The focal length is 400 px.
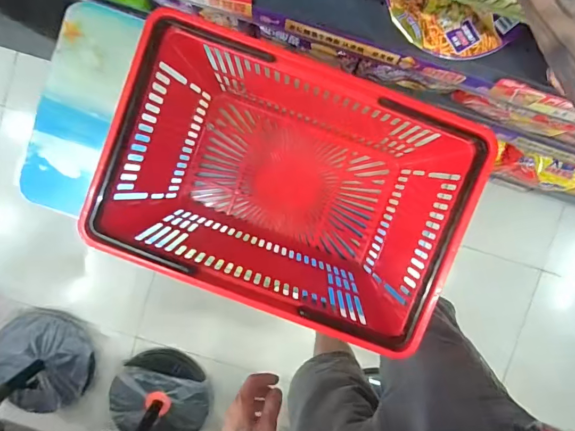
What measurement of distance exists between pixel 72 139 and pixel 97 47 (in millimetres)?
186

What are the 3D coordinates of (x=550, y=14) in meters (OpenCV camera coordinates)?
(0.114, -0.088, 0.170)

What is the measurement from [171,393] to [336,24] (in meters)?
1.239

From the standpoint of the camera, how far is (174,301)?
54.71 inches

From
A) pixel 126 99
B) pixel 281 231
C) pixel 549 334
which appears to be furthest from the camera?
pixel 549 334

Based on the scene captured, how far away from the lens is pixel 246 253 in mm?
664

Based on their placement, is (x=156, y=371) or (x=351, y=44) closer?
(x=351, y=44)

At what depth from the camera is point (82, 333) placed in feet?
4.457

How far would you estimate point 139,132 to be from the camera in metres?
0.554

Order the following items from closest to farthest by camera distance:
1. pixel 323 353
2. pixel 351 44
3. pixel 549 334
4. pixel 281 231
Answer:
pixel 351 44, pixel 281 231, pixel 323 353, pixel 549 334

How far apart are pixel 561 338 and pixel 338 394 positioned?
4.821 ft

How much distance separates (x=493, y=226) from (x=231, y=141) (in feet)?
3.756

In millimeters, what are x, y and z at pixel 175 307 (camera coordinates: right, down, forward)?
(-383, 315, 1390)

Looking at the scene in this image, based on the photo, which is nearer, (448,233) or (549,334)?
(448,233)

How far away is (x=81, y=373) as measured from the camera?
136.4 cm

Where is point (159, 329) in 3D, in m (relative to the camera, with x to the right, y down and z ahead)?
(-0.437, 0.390, 1.390)

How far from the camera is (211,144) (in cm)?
77.2

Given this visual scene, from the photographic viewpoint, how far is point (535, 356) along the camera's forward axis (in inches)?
70.40

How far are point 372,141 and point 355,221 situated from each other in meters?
0.158

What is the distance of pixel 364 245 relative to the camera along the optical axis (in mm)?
767

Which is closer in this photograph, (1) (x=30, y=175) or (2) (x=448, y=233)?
(2) (x=448, y=233)

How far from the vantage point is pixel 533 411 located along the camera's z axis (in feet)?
5.847

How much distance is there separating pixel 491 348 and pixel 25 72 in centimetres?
193.7
